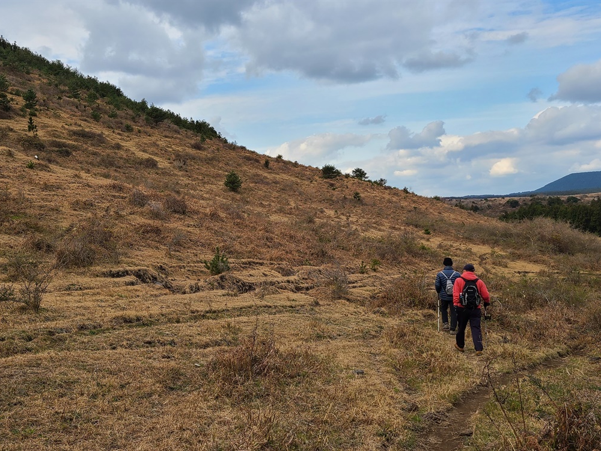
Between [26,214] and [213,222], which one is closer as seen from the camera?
[26,214]

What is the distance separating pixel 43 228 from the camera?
11820 millimetres

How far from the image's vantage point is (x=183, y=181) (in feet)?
78.5

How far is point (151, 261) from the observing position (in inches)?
462

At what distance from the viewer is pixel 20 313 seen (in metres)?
7.14

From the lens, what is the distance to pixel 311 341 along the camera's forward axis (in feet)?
26.5

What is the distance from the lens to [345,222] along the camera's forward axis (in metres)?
24.6

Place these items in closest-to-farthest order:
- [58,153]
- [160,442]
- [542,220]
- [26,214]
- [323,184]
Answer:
[160,442]
[26,214]
[58,153]
[542,220]
[323,184]

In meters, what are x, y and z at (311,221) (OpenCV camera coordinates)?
(0.58, -0.20, 21.58)

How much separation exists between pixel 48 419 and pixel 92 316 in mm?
3380

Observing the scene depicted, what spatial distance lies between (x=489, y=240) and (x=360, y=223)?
339 inches

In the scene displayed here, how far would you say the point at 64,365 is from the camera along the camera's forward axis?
573 centimetres

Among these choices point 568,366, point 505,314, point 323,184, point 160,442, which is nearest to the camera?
point 160,442

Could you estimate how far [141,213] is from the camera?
602 inches

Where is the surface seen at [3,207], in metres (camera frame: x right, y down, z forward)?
(-8.90, -0.55, 12.29)

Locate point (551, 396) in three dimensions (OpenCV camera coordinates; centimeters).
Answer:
(365, 249, 597)

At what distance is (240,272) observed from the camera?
487 inches

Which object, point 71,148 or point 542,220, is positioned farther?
point 542,220

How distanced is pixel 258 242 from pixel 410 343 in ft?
27.4

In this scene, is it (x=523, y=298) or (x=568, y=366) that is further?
(x=523, y=298)

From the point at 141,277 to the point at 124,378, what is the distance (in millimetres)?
5322

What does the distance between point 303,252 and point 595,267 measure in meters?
15.3

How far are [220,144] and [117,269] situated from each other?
101 feet
